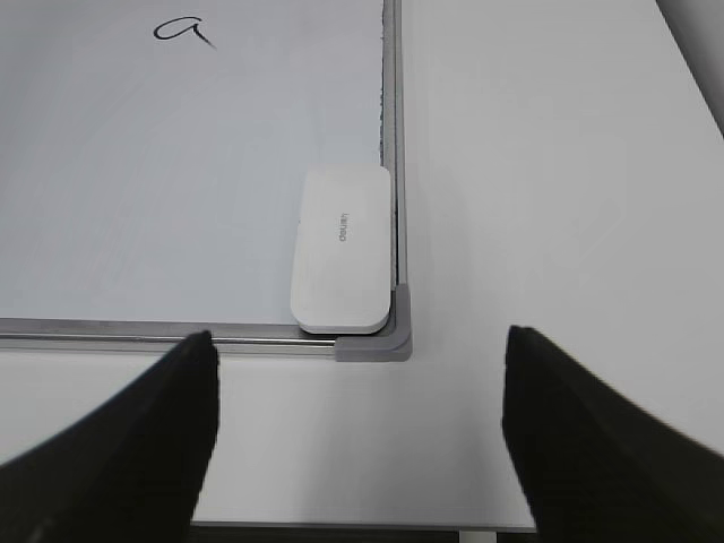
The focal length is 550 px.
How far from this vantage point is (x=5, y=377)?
1.140ft

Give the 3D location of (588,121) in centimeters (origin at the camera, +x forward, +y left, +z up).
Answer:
(46.9, -18.8, 10.9)

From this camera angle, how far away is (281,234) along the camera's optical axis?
0.404 meters

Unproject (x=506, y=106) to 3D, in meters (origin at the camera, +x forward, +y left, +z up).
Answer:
(0.480, -0.122, 0.124)

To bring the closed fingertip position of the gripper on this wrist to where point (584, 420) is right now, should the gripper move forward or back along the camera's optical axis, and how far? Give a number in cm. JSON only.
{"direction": "back", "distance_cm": 3.7}

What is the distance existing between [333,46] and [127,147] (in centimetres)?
20.8

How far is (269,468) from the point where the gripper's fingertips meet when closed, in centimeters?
22.4

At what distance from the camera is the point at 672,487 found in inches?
2.62

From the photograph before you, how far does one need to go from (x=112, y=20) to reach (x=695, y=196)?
0.546 meters

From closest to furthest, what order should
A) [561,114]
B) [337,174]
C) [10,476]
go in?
[10,476], [337,174], [561,114]

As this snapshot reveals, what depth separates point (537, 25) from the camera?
1.781 ft

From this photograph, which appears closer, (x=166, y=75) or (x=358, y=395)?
(x=358, y=395)

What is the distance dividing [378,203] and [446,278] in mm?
73

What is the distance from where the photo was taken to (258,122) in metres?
0.469

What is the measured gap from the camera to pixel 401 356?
35.0 cm

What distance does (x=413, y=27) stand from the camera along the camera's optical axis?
0.543 m

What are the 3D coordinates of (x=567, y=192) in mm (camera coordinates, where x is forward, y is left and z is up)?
(426, -155, 44)

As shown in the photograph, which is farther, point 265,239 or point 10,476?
point 265,239

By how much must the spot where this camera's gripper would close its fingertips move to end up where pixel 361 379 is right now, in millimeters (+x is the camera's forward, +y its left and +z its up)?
(224, 1, -55)

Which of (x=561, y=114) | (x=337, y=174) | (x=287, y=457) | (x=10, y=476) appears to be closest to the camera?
(x=10, y=476)

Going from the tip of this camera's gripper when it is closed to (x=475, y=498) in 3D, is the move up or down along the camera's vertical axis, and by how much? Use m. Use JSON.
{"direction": "down", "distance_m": 0.110}

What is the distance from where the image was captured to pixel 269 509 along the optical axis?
304 mm

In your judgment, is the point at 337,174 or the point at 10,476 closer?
the point at 10,476

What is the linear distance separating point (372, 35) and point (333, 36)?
0.124ft

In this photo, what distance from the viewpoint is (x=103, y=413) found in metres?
0.085

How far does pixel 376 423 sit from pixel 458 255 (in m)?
0.134

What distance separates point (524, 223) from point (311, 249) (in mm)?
159
